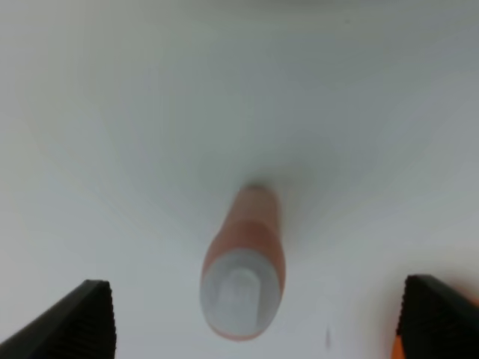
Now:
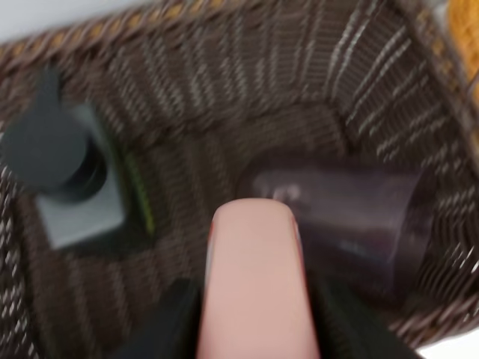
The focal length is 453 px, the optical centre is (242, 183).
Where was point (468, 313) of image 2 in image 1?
out of view
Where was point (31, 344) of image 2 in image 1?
out of view
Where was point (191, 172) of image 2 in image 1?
out of view
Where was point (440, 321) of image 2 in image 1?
out of view
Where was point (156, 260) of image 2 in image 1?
out of view
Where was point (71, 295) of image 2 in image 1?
out of view
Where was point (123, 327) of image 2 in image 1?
out of view
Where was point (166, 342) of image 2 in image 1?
on the gripper
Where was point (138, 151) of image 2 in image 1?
out of view
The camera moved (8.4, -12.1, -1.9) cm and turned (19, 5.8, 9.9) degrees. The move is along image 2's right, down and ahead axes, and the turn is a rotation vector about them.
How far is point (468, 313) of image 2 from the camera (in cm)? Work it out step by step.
Match in image 1: out of view, so can't triangulate
Estimated depth ≈ 20.5 cm
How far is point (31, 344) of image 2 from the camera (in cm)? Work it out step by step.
Match in image 1: out of view, so can't triangulate
Estimated depth ≈ 28.8 cm
